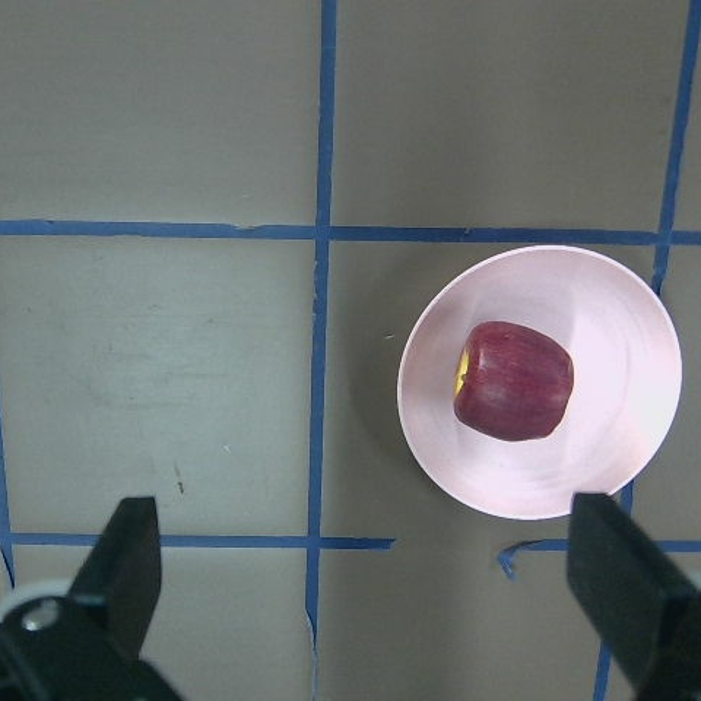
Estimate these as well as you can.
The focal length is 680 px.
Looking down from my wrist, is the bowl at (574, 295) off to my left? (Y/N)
N
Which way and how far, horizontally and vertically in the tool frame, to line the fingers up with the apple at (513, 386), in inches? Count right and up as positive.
[4.2, -1.6]
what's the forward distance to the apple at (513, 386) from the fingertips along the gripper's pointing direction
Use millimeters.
264
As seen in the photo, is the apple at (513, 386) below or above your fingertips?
above
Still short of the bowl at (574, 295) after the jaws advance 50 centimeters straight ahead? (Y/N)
N
